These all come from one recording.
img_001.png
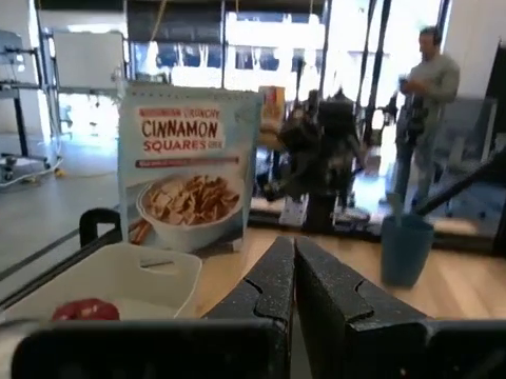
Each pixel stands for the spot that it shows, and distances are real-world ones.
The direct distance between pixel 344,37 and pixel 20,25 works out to 405 cm.
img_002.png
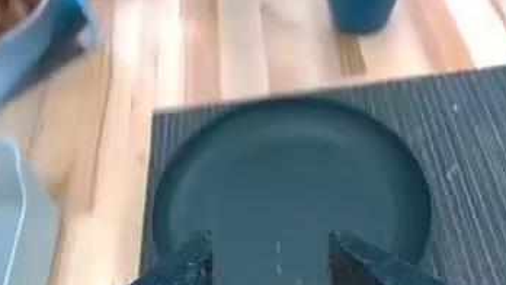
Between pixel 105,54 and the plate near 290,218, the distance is 28 cm.
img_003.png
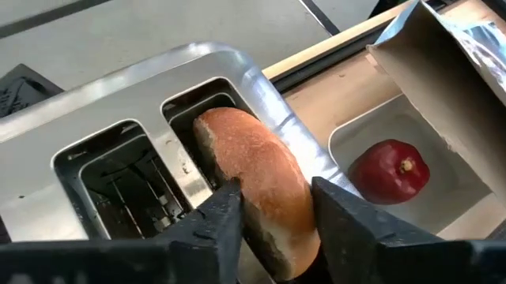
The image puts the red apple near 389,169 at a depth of 25 cm.
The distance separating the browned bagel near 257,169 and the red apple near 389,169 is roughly 20 cm.
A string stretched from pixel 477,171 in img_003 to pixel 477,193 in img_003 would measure 16 cm.
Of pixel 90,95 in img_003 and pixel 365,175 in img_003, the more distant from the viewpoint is pixel 365,175 in img_003.
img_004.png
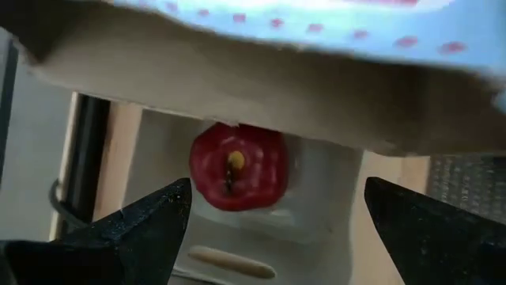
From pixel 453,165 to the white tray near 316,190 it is 11 cm.
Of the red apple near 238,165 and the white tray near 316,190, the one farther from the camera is the white tray.
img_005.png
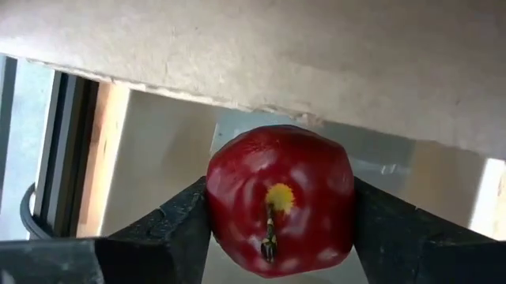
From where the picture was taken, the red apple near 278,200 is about 8 cm away.
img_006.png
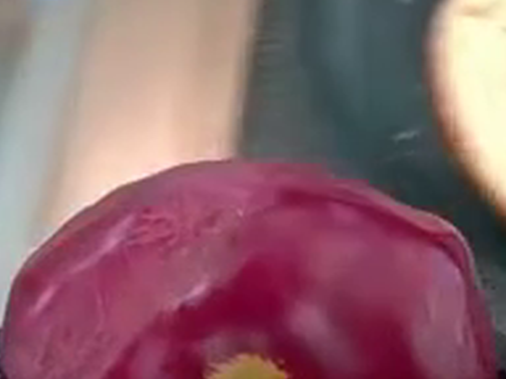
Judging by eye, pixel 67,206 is 32 cm from the camera.
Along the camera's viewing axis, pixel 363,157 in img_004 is 21 cm out.
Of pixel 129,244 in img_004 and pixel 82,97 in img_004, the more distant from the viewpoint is pixel 82,97 in img_004.
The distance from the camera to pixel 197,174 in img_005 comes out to 18 cm.
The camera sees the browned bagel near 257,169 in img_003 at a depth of 10 cm.
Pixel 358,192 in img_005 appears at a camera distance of 9 cm.
